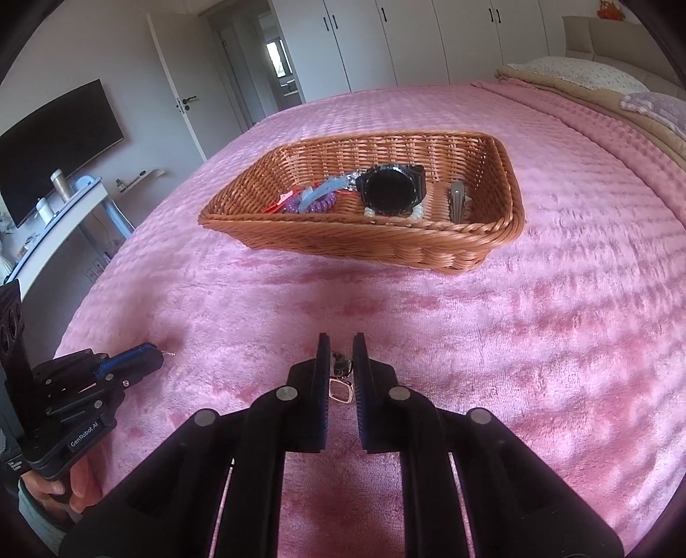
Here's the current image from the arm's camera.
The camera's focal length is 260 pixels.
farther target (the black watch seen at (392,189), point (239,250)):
point (239,250)
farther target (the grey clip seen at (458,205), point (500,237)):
the grey clip seen at (458,205)
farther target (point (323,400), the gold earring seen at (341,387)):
the gold earring seen at (341,387)
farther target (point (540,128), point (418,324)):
point (540,128)
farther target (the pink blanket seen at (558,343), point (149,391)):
point (149,391)
